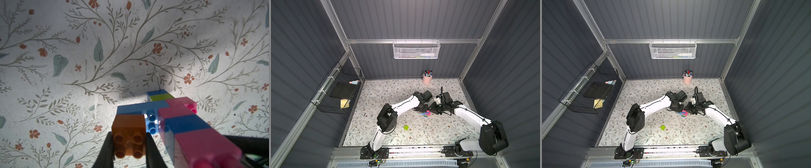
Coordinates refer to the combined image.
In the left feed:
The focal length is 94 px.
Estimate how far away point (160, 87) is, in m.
0.164
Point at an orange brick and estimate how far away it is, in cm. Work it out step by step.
Position in the image: (129, 127)
Opposite edges: (112, 136), (145, 136)
Apparent size = 145 - 112 = 33 px
Actual size: about 2.9 cm
Distance = focal length * actual size / apparent size = 94 * 2.9 / 33 = 8.3 cm
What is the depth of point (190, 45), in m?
0.153
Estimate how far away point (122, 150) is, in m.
0.085
